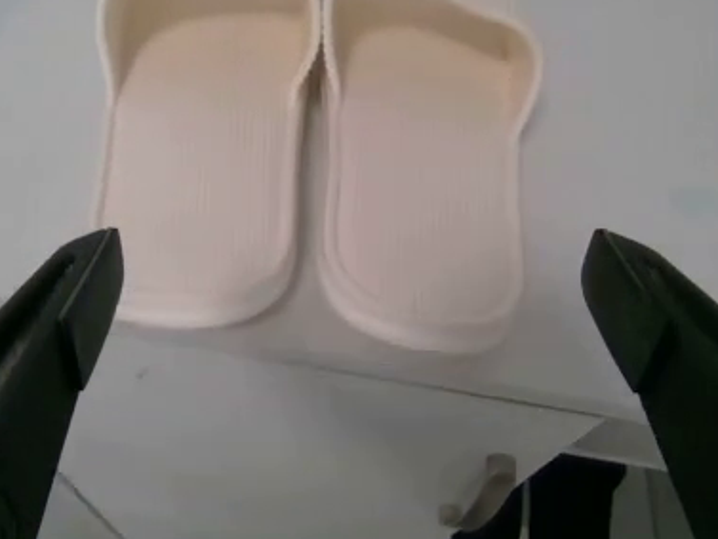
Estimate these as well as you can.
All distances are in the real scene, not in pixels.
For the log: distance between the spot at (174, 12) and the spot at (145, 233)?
It comes to 0.166 metres.

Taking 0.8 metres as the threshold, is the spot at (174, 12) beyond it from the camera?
no

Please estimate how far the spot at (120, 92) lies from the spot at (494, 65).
0.198 metres or so.

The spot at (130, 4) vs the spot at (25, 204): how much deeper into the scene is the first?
0.074 metres behind.

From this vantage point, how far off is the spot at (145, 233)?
Maybe 0.248 metres.

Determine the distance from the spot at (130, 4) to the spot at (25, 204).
About 0.139 metres, straight-line.

